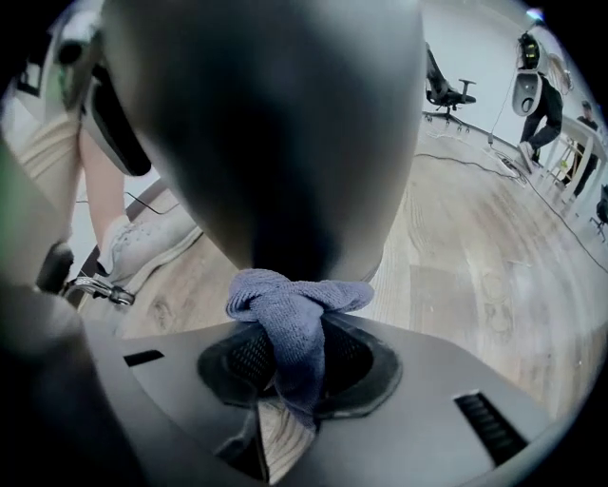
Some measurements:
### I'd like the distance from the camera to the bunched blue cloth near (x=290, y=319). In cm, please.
7.2 cm

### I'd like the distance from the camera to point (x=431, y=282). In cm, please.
13.9 cm

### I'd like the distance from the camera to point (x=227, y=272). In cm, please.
21.2 cm

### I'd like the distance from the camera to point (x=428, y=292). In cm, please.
13.4 cm

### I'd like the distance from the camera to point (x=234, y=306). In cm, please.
7.8 cm

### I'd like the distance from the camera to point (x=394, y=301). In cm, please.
13.9 cm

